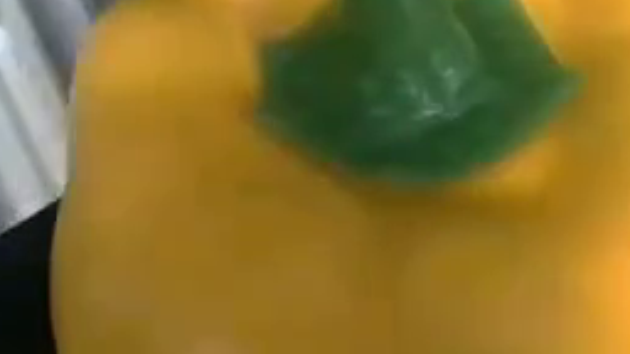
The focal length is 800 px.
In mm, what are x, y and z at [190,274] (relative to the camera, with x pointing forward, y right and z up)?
(65, -10, -7)

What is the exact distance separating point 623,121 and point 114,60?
4.5 centimetres

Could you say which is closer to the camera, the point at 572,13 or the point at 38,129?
the point at 572,13

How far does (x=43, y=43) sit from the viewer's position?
0.120 m

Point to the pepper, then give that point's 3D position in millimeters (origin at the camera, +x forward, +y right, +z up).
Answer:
[451, 197], at (65, 11, -2)

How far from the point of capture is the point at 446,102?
0.067 m

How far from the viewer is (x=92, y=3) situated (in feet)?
0.415

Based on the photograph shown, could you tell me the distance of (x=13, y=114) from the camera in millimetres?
119

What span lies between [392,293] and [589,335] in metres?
0.014

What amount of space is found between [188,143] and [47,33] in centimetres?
6.3

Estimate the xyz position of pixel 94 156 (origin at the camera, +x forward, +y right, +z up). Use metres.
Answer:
(0.072, -0.019, 0.002)

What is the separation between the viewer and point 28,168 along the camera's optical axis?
0.120 metres

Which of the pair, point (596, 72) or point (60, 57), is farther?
point (60, 57)

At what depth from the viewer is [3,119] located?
118 millimetres

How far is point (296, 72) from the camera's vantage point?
6.9cm

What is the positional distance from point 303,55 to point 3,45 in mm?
66

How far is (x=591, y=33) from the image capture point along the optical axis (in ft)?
0.231
